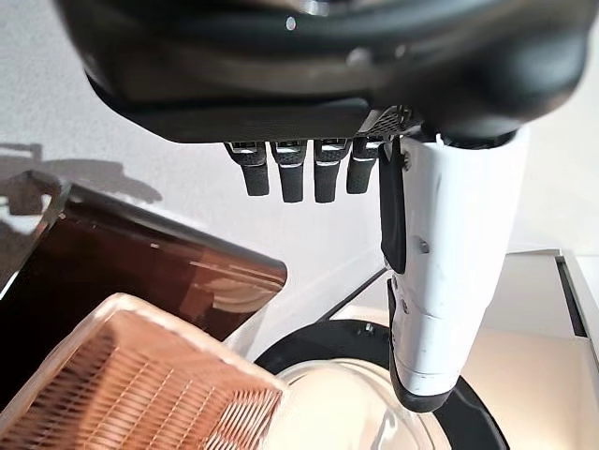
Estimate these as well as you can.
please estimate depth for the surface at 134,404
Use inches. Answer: 10 inches.
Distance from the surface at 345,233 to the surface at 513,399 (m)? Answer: 0.63 metres.
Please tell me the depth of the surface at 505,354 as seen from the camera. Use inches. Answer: 26 inches.
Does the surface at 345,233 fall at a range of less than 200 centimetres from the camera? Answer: Yes.
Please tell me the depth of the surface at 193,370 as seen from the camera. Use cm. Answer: 28 centimetres.
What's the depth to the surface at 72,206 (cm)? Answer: 22 centimetres.
